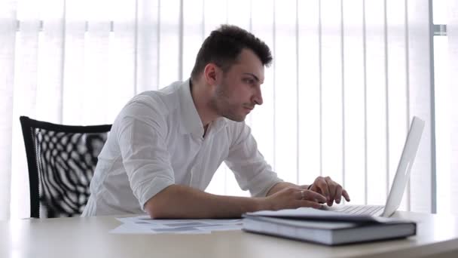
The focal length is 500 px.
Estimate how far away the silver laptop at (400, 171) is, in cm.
112.5
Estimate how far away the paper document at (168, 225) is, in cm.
99.0
